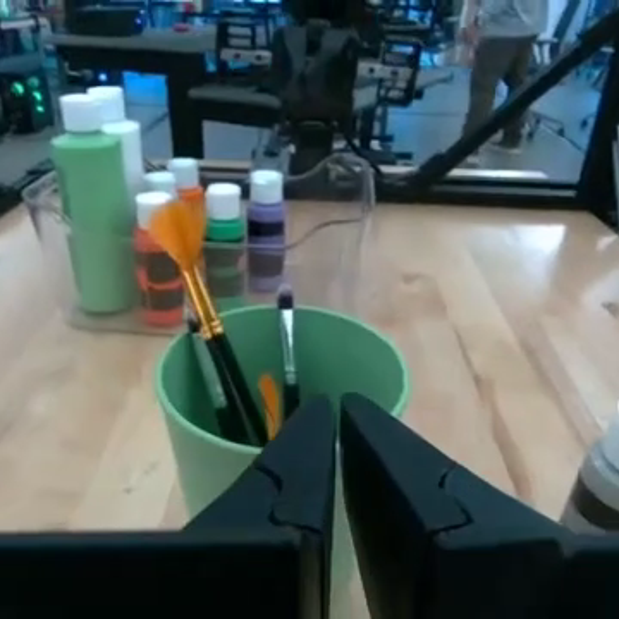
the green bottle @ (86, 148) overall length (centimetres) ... 16.2
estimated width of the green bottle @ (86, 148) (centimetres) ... 4.8
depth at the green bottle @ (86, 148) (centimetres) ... 39.6
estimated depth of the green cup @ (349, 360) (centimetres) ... 22.1
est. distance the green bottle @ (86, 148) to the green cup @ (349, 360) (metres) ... 0.277
